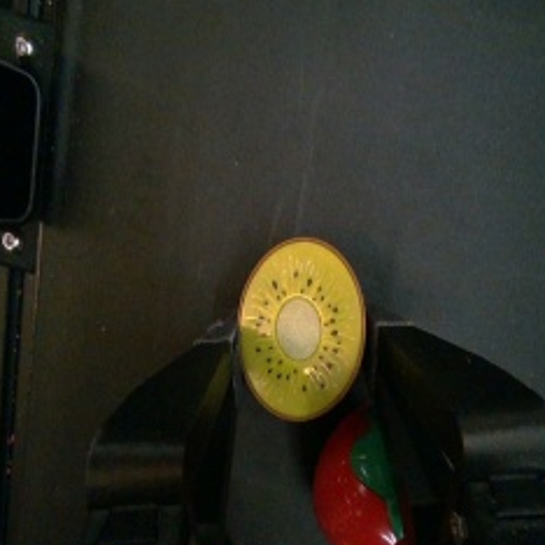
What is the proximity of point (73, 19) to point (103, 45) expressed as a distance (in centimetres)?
1.5

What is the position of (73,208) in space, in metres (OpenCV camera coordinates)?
(-0.093, -0.022, 0.173)

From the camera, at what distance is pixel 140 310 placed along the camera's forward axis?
0.174 metres

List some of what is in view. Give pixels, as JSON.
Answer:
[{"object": "red strawberry", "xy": [357, 490]}]

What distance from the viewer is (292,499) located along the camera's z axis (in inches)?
6.74

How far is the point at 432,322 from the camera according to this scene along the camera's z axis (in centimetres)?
16.6

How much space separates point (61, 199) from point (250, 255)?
90 mm

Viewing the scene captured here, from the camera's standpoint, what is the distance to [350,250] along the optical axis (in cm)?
16.6

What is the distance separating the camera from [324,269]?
120 mm

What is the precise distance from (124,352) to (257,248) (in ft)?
0.243

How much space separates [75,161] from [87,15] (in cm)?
4.9

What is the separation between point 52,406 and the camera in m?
0.180

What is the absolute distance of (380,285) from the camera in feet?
0.545

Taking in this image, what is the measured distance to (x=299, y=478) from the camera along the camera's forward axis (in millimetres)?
170

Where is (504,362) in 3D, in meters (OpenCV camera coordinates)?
(0.108, 0.031, 0.166)
